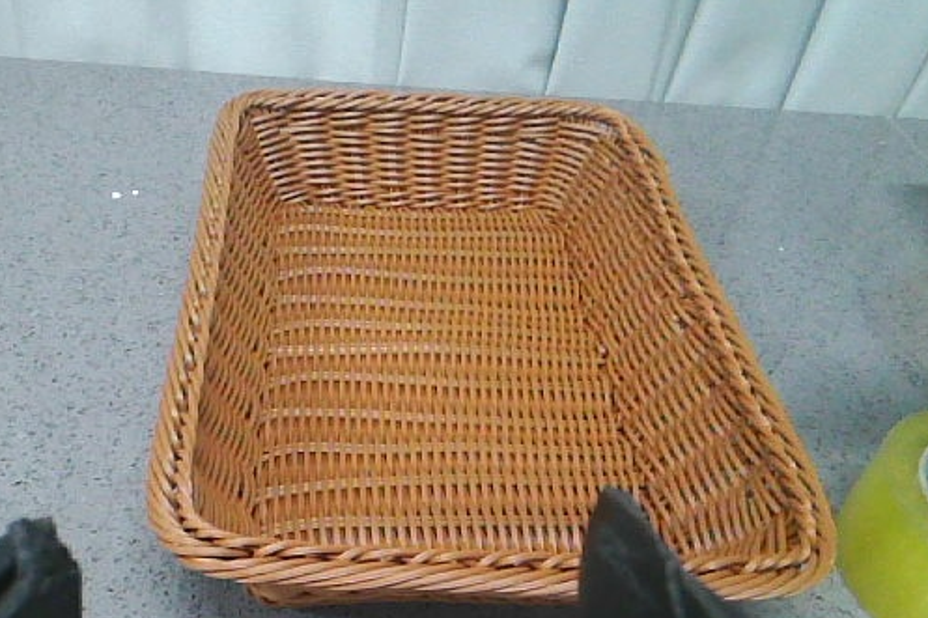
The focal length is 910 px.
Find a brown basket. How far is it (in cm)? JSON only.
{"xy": [460, 325], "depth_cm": 47.2}
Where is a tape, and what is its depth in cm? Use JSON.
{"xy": [893, 555], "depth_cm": 36.0}
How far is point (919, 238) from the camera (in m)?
0.594
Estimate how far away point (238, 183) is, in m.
0.474
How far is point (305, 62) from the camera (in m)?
0.685
